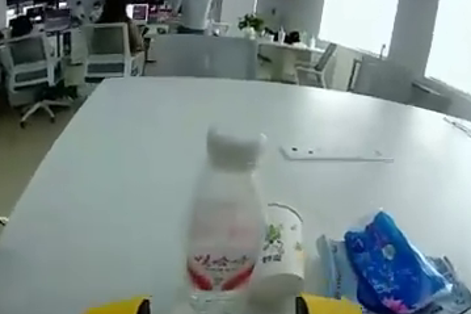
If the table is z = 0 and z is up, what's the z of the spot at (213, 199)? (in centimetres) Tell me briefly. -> Its height is 13.8 cm.
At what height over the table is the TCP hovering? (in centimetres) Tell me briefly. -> I'd estimate 12.2 cm.
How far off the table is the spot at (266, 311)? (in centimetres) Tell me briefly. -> It's 0.0 cm up.
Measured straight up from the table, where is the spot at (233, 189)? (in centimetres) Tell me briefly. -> It's 14.4 cm up.
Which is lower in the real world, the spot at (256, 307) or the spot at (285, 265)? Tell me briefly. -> The spot at (256, 307) is lower.
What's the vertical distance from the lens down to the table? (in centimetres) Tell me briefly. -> The camera is at 23.2 cm.
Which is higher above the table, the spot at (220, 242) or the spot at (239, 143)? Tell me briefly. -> The spot at (239, 143) is higher.
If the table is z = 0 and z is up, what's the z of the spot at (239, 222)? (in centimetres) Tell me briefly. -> It's 12.6 cm up.
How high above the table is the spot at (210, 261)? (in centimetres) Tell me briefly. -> It's 9.7 cm up.
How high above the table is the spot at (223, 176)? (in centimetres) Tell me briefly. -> Its height is 15.1 cm.
